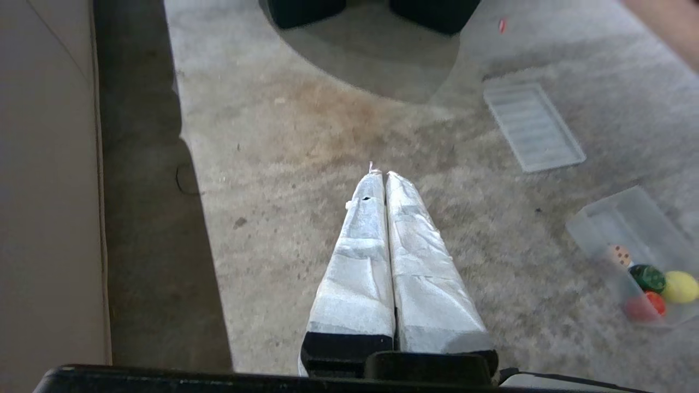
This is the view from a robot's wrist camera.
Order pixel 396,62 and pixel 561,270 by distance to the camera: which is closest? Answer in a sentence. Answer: Pixel 561,270 is nearer the lens.
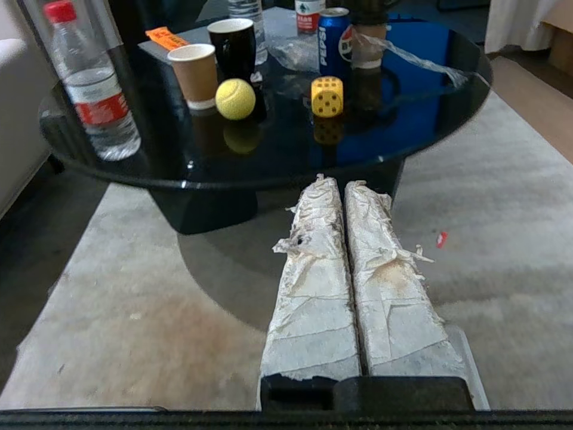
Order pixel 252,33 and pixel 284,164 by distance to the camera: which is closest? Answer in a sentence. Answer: Pixel 284,164 is nearer the lens.
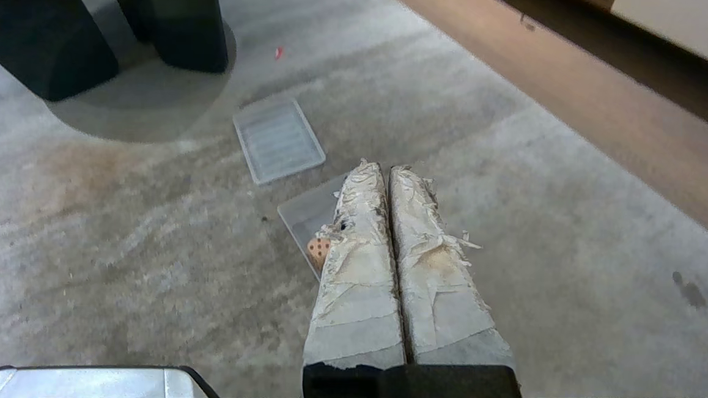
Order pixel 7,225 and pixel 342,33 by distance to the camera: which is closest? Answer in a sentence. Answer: Pixel 7,225 is nearer the lens.
